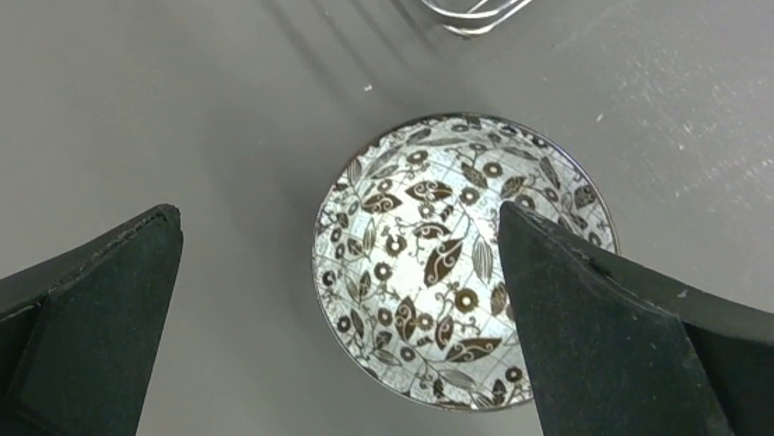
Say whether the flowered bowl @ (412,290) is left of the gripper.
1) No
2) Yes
1) No
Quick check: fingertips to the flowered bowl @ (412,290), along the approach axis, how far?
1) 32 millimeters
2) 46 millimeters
1) 32 millimeters
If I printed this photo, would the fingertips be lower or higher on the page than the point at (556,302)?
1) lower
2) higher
2) higher
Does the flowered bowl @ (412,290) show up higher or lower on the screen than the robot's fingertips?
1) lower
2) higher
1) lower
